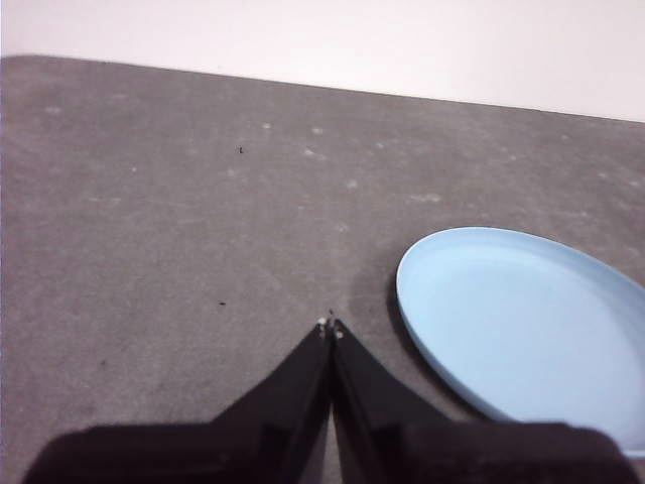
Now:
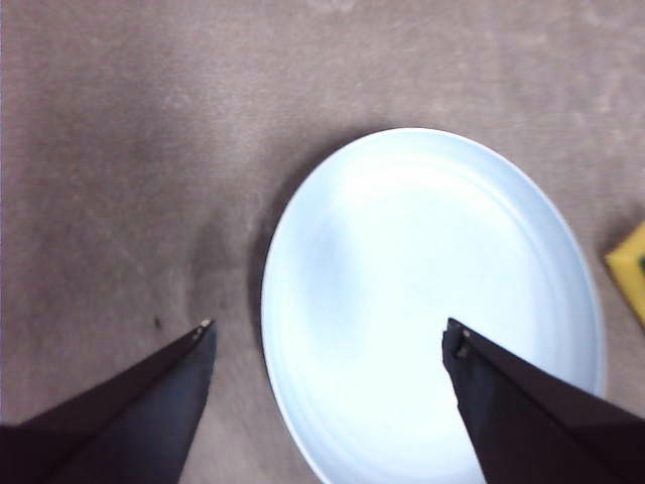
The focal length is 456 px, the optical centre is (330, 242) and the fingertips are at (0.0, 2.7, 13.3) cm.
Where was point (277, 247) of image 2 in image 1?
[401, 281]
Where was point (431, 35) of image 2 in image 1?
[496, 210]
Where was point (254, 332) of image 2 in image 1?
[392, 323]
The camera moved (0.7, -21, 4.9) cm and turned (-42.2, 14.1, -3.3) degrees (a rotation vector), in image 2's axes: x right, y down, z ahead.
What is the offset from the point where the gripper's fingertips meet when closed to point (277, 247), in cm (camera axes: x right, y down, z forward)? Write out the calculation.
Same point in image 1: (401, 281)
Lens distortion: small
Without the rotation = (401, 281) rotated by (42.2, -14.1, 3.3) degrees = (295, -104)
Parallax in y = -104 − 247 = -351 px
Pixels from centre = -104 − 242 = -346 px
Depth = (focal length × move down − pixels from centre × move ahead) / parallax = (456 × (-21) − (-346) × 4.9) / (-351) = (-9576 − (-1695.4)) / (-351) = -7880.6 / (-351) = 22.5 cm
Right of the camera = (x − centre x) × depth / focal length = (277 − 330) × 22.5 / 456 = -2.6 cm
Down from the camera = (y − centre y) × depth / focal length = (247 − 242) × 22.5 / 456 = 0.2 cm
Offset = (right, down, depth) − fingertips = (-2.6, 0.2, 22.5) − (0.0, 2.7, 13.3) = (-2.6, -2.5, 9.2) cm
Between the fingers? no
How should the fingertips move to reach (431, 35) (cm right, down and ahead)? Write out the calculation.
Same point in image 1: (496, 210)
Lens distortion: small
Without the rotation = (496, 210) rotated by (42.2, -14.1, 3.3) degrees = (427, -202)
Parallax in y = -202 − 35 = -237 px
Pixels from centre = -202 − 242 = -444 px
Depth = (focal length × move down − pixels from centre × move ahead) / parallax = (456 × (-21) − (-444) × 4.9) / (-237) = (-9576 − (-2175.6)) / (-237) = -7400.4 / (-237) = 31.2 cm
Right of the camera ≈ 6.9 cm
Down from the camera ≈ -14.0 cm
Offset = (right, down, depth) − fingertips = (6.9, -14.0, 31.2) − (0.0, 2.7, 13.3) = (6.9, -16.7, 17.9) cm
Between the fingers? no
